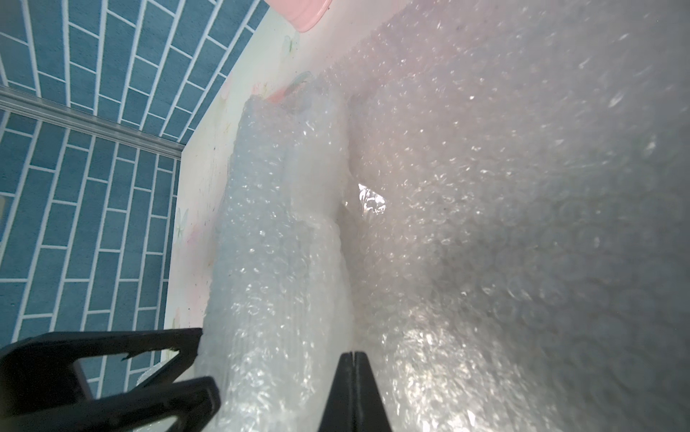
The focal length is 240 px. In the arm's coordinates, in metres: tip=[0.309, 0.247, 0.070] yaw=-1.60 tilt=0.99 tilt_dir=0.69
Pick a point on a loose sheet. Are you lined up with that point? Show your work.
Loose sheet: at (523, 187)
Where the gripper would land if lowered straight down: (420, 340)
Offset right in the image ≈ 0.055 m
Offset up in the image ≈ 0.070 m
Image right, in the arm's axes = (cos(yaw), sin(yaw)) = (cos(-1.60), sin(-1.60)) = (-0.029, -1.000)
Image up, in the arm's axes = (-sin(yaw), cos(yaw)) = (1.000, -0.029)
Move = offset right · image right + offset up · image up = 0.055 · (-0.029, -1.000) + 0.070 · (1.000, -0.029) = (0.068, -0.057) m
Goal = tip + move = (0.309, 0.247) + (0.068, -0.057) = (0.377, 0.190) m
Distance to move = √(0.068² + (-0.057)²) = 0.089 m
Lined up (within 0.02 m)? 0.089 ≥ 0.02, so no
